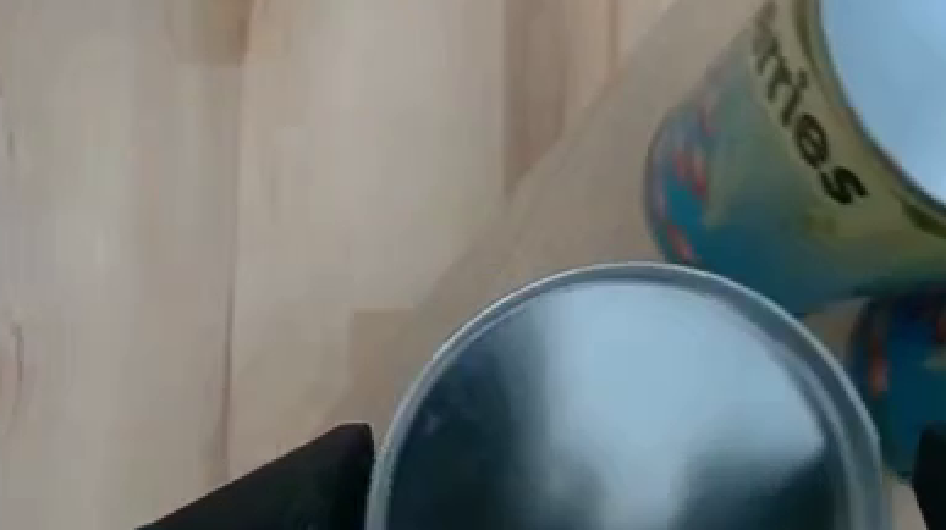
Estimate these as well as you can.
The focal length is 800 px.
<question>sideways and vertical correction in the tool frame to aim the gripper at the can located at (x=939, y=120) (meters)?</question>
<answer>Right 0.041 m / up 0.042 m.</answer>
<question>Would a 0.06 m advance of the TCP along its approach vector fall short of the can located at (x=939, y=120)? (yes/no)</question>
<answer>No.</answer>
